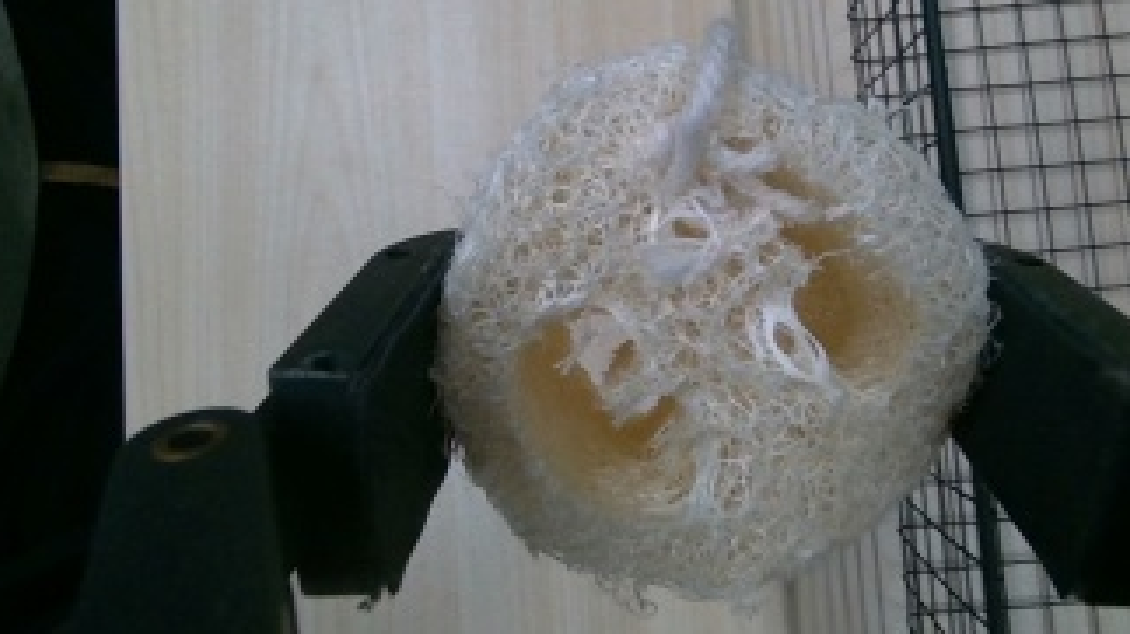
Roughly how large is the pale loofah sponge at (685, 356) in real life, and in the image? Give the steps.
Actual size ~ 5.0 cm
Edge pixels: (570, 564), (828, 103)
Apparent size = sqrt((828 - 570)**2 + (564 - 103)**2) = 528 px
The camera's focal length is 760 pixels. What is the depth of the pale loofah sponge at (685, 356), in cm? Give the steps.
Distance from the camera = focal length * actual size / apparent size = 760 * 5.0 / 528 = 7.2 cm
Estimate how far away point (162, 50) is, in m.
0.26
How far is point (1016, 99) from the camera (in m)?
0.24
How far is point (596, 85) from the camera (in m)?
0.07
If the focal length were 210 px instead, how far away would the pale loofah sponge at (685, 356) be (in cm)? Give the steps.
Distance from the camera = focal length * actual size / apparent size = 210 * 5.0 / 528 = 2.0 cm
